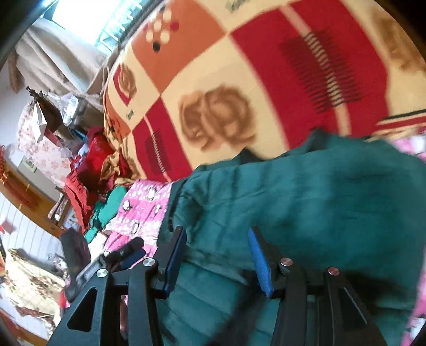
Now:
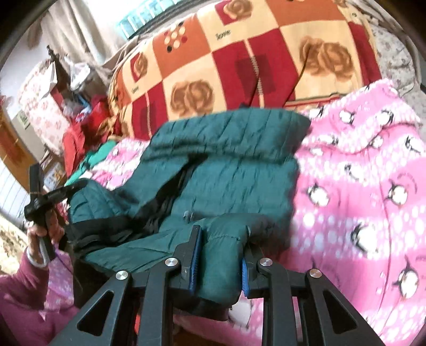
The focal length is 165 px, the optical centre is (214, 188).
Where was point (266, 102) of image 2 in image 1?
[350, 121]
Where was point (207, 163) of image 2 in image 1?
hidden
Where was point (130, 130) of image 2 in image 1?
[139, 169]
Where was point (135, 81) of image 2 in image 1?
[126, 104]
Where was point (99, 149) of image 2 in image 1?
[108, 200]
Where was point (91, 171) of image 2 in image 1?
[105, 233]
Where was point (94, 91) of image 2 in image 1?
[94, 118]
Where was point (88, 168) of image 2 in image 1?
[100, 228]
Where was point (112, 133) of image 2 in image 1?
[118, 174]
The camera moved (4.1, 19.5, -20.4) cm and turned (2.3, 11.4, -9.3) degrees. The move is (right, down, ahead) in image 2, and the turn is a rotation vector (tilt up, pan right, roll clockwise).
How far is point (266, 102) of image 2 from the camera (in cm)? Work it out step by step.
Match in image 1: (350, 121)
Lens distortion: too large to triangulate
Estimated depth ≈ 43.9 cm
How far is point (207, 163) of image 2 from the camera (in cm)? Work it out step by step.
Match in image 1: hidden, so can't triangulate
Estimated depth ≈ 33.9 cm
